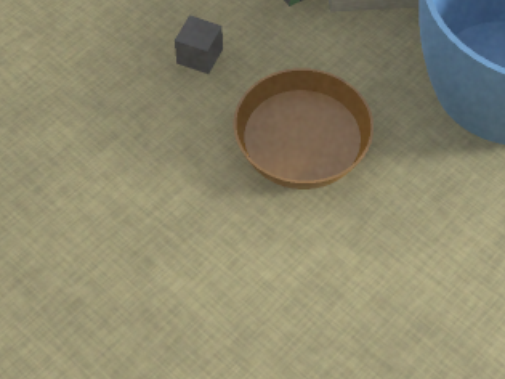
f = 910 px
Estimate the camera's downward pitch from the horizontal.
59°
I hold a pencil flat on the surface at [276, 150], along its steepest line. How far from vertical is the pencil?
90°
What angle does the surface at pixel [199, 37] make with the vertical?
89°
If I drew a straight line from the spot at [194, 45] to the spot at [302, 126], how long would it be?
10.1 cm
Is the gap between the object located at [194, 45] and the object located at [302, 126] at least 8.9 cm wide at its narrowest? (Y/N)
N
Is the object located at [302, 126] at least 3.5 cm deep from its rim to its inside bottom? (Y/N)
N
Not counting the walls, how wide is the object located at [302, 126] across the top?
9.7 cm
